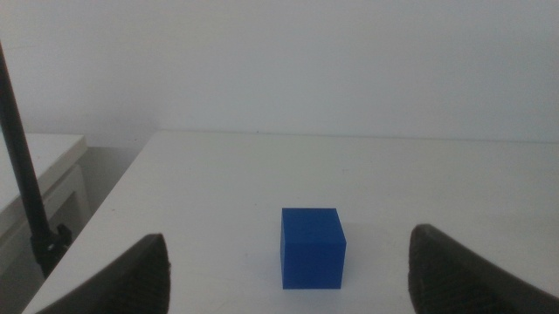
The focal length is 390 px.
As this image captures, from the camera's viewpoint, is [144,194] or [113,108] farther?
[113,108]

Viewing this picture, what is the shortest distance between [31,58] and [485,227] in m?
0.67

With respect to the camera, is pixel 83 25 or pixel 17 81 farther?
pixel 17 81

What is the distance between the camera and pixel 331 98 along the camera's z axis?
61.8cm

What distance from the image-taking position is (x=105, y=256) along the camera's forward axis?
384 millimetres

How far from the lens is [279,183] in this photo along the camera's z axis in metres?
0.51

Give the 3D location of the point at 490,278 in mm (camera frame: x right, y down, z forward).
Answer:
(43, 25, 84)

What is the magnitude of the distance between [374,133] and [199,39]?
0.31 metres

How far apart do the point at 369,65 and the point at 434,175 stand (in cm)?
18.8

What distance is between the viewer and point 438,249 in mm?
98

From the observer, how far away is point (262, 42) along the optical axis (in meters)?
0.58

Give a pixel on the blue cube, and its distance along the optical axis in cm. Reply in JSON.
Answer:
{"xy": [312, 247], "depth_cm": 32.0}

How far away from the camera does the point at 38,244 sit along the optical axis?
48.2 centimetres

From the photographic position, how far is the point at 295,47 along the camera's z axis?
1.916ft

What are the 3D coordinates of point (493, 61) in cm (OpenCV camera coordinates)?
(30.6, -14.3, 58.1)

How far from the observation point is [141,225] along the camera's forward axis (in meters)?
0.43

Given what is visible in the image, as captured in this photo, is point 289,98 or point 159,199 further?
point 289,98

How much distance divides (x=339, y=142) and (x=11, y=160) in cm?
43.6
